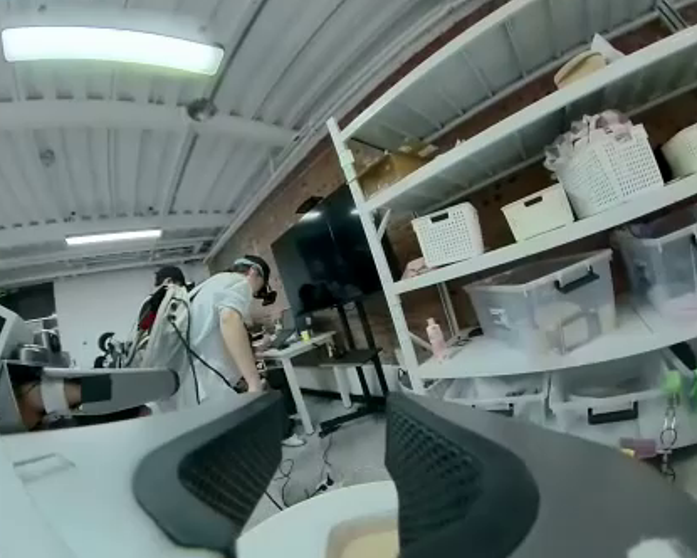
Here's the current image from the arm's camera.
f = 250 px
the surface at [299, 108] camera depth: 214 cm.
depth at the surface at [271, 212]: 293 cm.
depth at the surface at [531, 147]: 98 cm.
camera-to-surface at [326, 100] distance: 214 cm.
